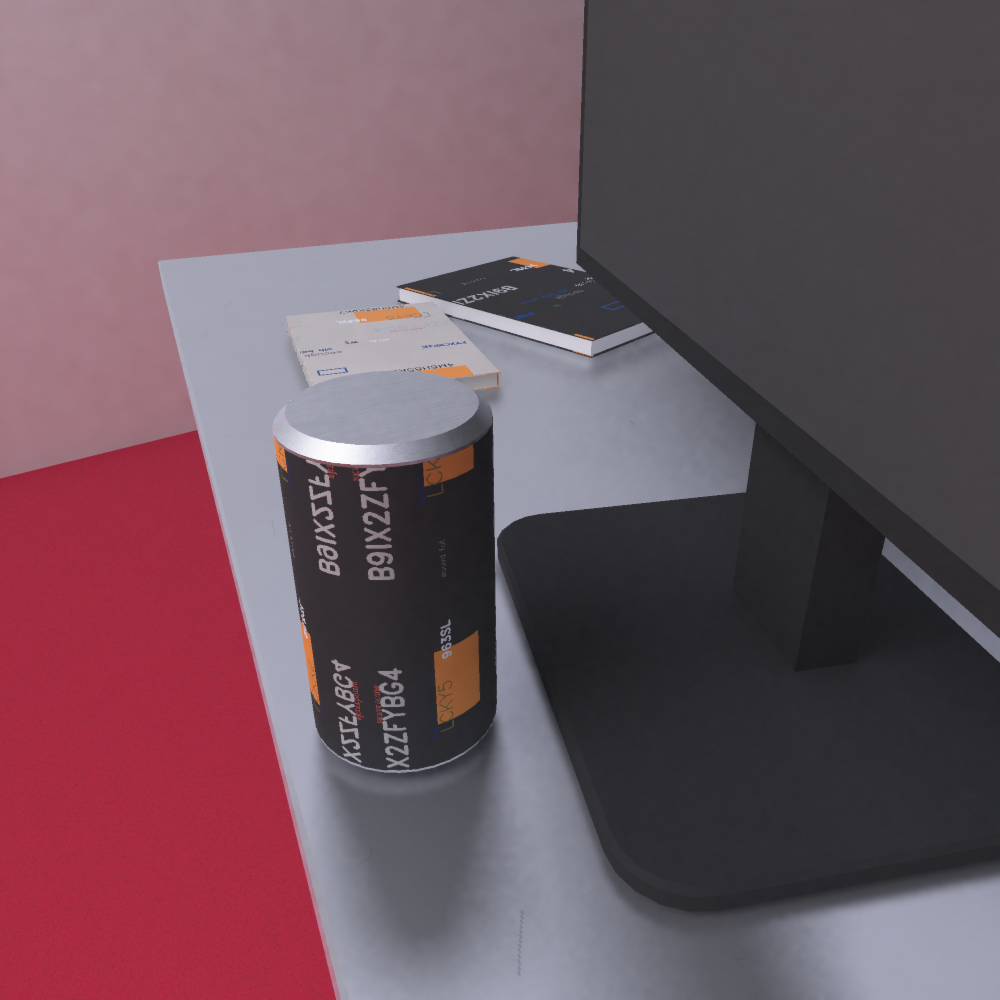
(1) Guess how far pixel 372,473 is from the lens. [millimeters]
Solution: 240 mm
(2) Guess how far the can at 393,563 is from the lens. [millimeters]
Solution: 254 mm
(3) Guess how far the book at 533,304 is from the lens. [millimeters]
Solution: 738 mm
(4) Guess how far pixel 245,676 is from the lens. [millimeters]
Solution: 1663 mm
(5) Guess how far pixel 703,472 is from the lens. [millimeters]
Solution: 493 mm
(6) Guess how far pixel 428,401 is from the lens. [millimeters]
Solution: 267 mm
(7) what is distance of pixel 541,518 to the camera
[millimeters]
Solution: 429 mm
(8) Estimate the real-world distance between the can at 393,563 and pixel 541,518. [millimeters]
Solution: 183 mm
